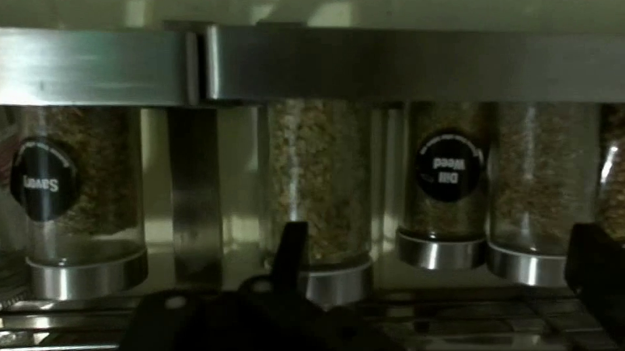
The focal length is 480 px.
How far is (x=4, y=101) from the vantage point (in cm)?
16.4

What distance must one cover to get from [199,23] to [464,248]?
0.166 m

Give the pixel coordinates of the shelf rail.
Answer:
(447, 67)

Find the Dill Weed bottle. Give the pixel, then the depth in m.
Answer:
(445, 210), 0.207 m

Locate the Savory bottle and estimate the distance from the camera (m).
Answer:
(90, 178), 0.182 m

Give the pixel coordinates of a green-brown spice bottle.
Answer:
(319, 174)

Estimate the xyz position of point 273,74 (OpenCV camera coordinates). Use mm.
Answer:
(-13, -34, 163)

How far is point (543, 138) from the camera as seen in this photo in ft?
0.594

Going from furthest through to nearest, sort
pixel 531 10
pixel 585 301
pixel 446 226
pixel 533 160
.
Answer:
pixel 531 10
pixel 446 226
pixel 533 160
pixel 585 301

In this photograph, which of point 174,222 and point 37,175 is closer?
point 37,175

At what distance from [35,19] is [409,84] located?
0.629ft

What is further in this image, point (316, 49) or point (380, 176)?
point (380, 176)

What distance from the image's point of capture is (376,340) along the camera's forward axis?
0.088 m

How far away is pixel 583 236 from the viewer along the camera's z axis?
144 mm

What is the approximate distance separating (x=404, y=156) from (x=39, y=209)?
0.149 m

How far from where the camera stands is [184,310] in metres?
0.106

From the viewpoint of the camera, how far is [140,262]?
0.199 m

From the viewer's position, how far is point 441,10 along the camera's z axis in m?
0.243

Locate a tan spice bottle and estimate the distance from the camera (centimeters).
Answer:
[543,178], 18.4 centimeters

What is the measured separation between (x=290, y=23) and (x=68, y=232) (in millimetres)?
139

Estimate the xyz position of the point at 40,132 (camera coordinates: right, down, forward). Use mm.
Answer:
(-96, -15, 179)

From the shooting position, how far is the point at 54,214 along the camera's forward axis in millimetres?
181
